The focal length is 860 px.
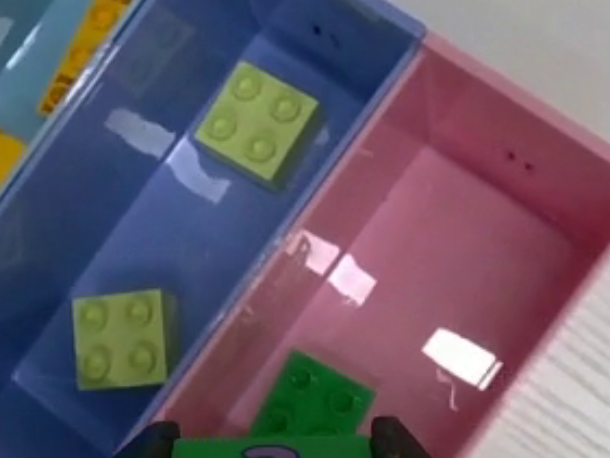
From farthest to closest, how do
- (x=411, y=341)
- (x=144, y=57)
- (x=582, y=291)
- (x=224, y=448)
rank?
(x=411, y=341)
(x=144, y=57)
(x=582, y=291)
(x=224, y=448)

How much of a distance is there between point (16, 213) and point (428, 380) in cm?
14.2

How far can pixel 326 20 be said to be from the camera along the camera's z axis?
0.270 meters

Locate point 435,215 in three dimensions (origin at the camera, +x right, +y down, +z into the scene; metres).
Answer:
(0.045, -0.004, 0.298)

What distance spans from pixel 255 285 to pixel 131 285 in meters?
0.092

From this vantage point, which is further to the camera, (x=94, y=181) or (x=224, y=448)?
(x=94, y=181)

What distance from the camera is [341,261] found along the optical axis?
299mm

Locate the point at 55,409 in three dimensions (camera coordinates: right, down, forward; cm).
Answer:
(-9.0, 6.5, 30.3)

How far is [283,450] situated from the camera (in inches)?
5.20

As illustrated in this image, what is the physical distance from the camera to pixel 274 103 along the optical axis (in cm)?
29.3

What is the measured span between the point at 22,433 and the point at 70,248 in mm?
65

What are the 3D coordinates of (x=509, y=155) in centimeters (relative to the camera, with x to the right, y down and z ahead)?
(6.2, -2.2, 26.4)

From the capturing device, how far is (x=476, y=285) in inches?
11.46

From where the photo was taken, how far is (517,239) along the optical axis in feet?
0.959

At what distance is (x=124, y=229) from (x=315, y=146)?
0.075 metres

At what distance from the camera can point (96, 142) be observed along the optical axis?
0.271 meters

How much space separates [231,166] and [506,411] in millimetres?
129

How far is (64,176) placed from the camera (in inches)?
10.49

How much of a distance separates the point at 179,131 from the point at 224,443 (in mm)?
196

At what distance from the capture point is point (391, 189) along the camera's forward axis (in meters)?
0.300

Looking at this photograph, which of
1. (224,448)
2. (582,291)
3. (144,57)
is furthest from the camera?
(144,57)

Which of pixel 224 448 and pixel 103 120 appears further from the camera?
pixel 103 120

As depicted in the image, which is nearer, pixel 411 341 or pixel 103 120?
pixel 103 120
